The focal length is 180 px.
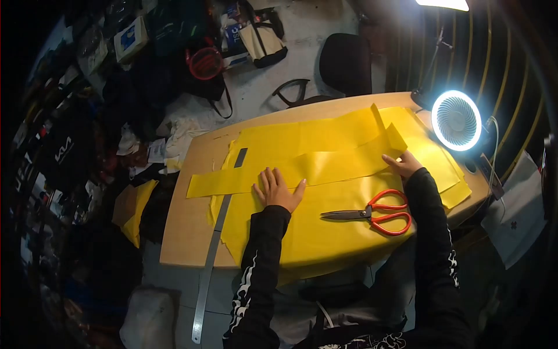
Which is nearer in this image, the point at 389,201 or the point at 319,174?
the point at 389,201

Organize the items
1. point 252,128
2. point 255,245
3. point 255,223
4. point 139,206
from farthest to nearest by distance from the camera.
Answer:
point 139,206
point 252,128
point 255,223
point 255,245

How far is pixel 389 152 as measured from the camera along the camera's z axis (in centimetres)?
41.2

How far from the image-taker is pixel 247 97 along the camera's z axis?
1.284 metres

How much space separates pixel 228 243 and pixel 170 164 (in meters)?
1.241

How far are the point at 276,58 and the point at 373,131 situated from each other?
33.73 inches

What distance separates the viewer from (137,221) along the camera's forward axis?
3.176 feet

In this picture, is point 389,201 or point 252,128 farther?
point 252,128

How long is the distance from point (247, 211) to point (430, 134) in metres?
0.626

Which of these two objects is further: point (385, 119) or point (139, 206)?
point (139, 206)

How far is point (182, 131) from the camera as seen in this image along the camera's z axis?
4.412 ft

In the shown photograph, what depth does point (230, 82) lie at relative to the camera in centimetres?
114.6

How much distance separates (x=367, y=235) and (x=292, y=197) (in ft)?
0.643

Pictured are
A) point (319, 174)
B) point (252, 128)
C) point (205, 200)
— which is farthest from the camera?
point (252, 128)

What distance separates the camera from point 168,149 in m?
1.224

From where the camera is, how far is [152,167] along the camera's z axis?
1320mm

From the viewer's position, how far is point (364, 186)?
0.412m

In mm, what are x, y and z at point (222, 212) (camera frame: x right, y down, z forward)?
(-168, 92, 473)

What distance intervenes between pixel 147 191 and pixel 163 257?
95.8 centimetres

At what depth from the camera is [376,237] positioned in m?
0.334

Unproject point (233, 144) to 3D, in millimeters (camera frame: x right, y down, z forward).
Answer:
(-184, -128, 636)

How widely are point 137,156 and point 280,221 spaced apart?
1.735m

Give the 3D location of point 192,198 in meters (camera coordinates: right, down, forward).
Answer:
(-0.295, 0.063, 0.530)
